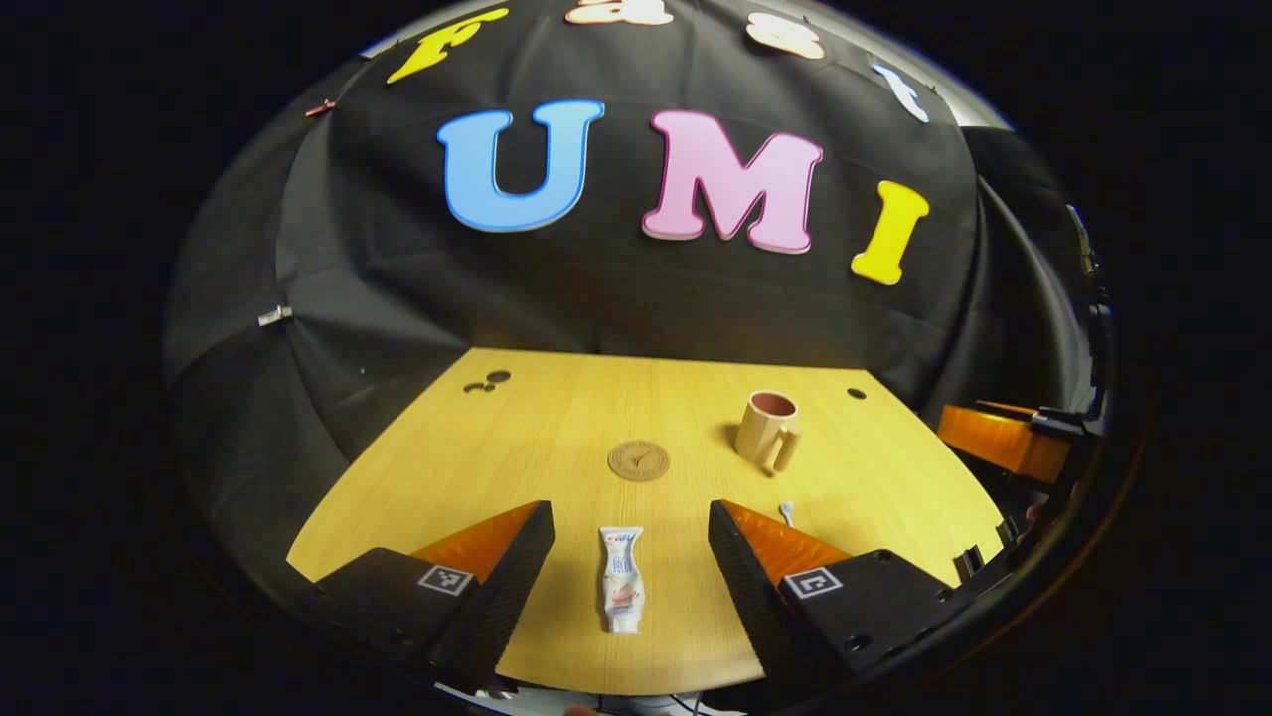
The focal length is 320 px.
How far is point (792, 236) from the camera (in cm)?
54.8
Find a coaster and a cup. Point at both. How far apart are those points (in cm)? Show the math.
Coaster: at (638, 460), depth ≈ 44.4 cm
Cup: at (767, 429), depth ≈ 41.4 cm
Offset in the image plane ≈ 19.0 cm
Depth offset = 44.4 − 41.4 = 3.0 cm
Straight-line distance = √(offset in the image plane² + depth offset²) = √(19.0² + 3.0²) = 19.2 cm
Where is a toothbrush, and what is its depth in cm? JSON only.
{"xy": [786, 512], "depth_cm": 34.2}
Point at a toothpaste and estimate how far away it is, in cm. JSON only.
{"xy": [622, 593], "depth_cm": 22.2}
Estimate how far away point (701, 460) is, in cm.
45.1
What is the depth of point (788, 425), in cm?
40.2
